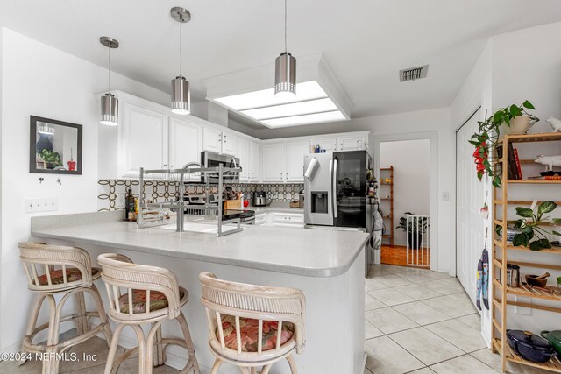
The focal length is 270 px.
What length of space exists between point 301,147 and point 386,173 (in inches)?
107

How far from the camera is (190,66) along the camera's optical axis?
2.63 metres

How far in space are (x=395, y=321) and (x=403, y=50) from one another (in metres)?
2.54

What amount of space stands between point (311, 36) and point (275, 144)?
270 centimetres

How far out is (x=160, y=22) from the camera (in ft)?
6.42

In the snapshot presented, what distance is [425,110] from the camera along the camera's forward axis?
418cm

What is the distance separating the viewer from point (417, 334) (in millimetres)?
2385

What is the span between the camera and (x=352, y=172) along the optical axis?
3811mm

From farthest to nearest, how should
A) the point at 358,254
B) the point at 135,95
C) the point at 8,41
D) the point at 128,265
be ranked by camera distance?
the point at 135,95, the point at 8,41, the point at 358,254, the point at 128,265

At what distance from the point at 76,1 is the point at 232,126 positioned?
315cm

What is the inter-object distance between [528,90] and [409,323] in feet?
7.23

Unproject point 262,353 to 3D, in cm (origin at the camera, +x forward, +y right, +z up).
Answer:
(107, -7, -66)

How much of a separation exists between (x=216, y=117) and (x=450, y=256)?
4.03 m

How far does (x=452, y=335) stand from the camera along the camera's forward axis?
2.38 m

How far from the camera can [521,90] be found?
2055mm

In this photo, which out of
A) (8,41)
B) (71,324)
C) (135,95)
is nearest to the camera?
(8,41)

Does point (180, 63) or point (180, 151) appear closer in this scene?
point (180, 63)

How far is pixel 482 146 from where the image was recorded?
2148mm

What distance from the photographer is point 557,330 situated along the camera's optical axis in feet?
6.23

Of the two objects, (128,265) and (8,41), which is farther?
(8,41)

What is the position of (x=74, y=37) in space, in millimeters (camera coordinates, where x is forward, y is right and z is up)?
(2162, -1656, 1207)

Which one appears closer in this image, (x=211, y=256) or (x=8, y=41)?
(x=211, y=256)

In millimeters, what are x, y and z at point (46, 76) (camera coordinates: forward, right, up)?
(2268, -1981, 933)
